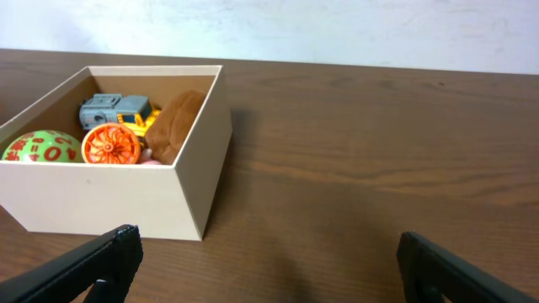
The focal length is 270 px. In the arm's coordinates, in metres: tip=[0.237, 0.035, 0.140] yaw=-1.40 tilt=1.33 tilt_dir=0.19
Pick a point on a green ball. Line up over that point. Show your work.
Green ball: pixel (44, 146)
Spot straight below the gripper: below the picture
Error right in the picture ~ -0.204 m
Error up in the picture ~ 0.136 m
Picture right, in the arm's axes = (cos(yaw), sin(yaw)) = (cos(-1.40), sin(-1.40)) = (0.170, -0.985)
Picture up, in the arm's axes = (-sin(yaw), cos(yaw)) = (0.985, 0.170)
Move = error right * picture right + error up * picture up = -0.204 * (0.170, -0.985) + 0.136 * (0.985, 0.170) = (0.099, 0.224) m
Goal = tip + move = (0.237, 0.035) + (0.099, 0.224) = (0.336, 0.259) m
Distance to move = sqrt(0.099**2 + 0.224**2) = 0.245 m
Lined up to begin with (within 0.02 m)? 0.245 >= 0.02, so no
